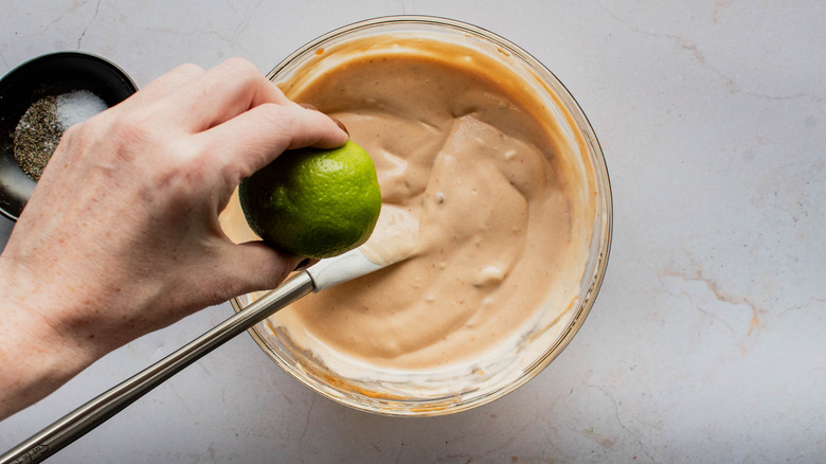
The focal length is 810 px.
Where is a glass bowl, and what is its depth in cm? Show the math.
Position in the image: (546, 321)
Opposite edges: (426, 413), (496, 35)
Size in the image = √((496 - 426)² + (413 - 35)²) = 384 px
Actual size ≈ 18.4 cm
Depth = focal length × actual size / size in the image = 810 × 18.4 / 384 = 38.8 cm
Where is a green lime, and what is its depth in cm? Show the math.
Position in the image: (313, 200)
Opposite edges: (244, 210), (380, 192)
Size in the image = √((380 - 244)² + (210 - 192)²) = 137 px
Actual size ≈ 5.0 cm
Depth = focal length × actual size / size in the image = 810 × 5.0 / 137 = 29.6 cm
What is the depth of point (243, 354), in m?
0.41
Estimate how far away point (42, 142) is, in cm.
40.8
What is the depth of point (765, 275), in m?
0.41
